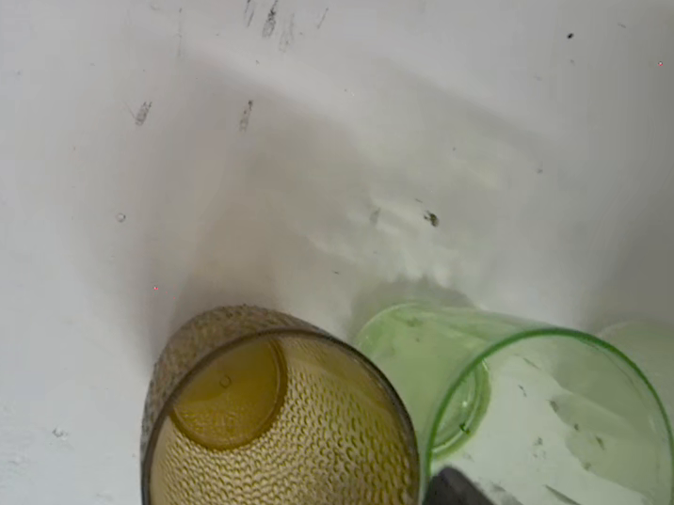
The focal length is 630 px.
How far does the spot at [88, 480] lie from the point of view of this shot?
0.235 meters, roughly.

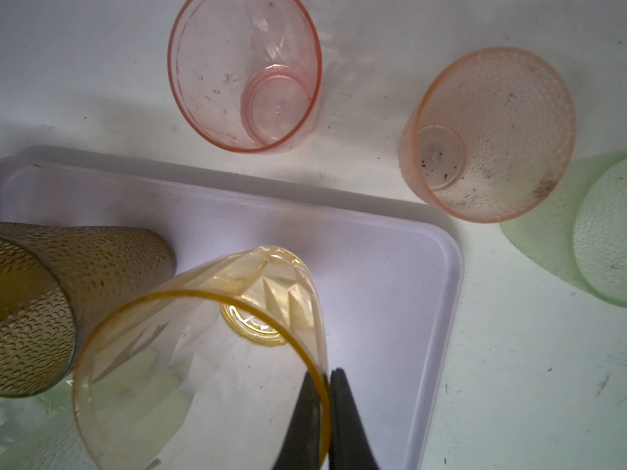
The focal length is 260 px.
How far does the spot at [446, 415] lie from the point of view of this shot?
0.226 meters, roughly.

